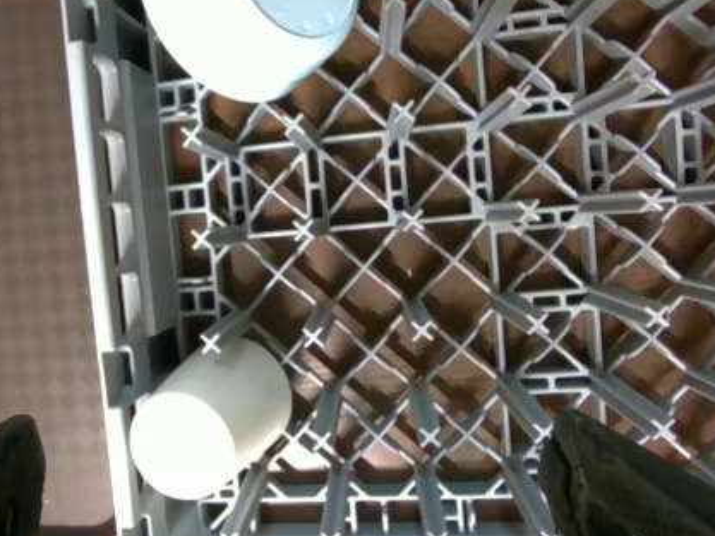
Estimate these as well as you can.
Q1. What distance separates point 201,165 from the camera?
A1. 35.1 cm

Q2. If I'm looking through this camera, how far away is point 330,240?
A2. 35.8 cm

Q3. Depth-wise, point 714,252 or point 79,89: which comes first?
A3. point 79,89

Q4. Estimate the camera's range to point 131,237.
A4. 30.4 cm

